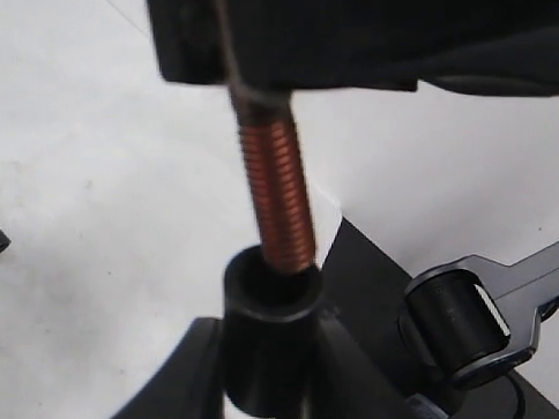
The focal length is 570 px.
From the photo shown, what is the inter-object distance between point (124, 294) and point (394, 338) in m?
0.242

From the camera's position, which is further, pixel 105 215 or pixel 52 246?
pixel 105 215

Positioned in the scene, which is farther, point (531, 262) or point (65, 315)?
point (531, 262)

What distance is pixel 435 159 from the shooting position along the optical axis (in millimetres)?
708

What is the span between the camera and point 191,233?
55.3 cm

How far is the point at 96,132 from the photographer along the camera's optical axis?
0.561 meters

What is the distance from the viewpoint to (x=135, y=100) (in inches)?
25.19

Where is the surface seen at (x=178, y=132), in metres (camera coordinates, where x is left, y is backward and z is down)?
(0.116, -0.652, -0.089)

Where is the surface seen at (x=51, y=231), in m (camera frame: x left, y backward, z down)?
(0.181, -0.448, 0.017)

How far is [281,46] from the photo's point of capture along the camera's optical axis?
71 mm

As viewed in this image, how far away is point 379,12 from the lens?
8.1 centimetres

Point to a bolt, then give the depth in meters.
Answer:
[277,201], 0.084 meters

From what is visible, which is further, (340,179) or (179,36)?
(340,179)

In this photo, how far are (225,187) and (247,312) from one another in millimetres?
546

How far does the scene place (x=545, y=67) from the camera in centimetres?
9.9

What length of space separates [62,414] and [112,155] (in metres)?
0.266

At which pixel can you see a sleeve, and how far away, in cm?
(270,328), 9.9 cm

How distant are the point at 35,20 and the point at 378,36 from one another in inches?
24.89

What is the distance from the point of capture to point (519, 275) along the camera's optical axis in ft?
1.555
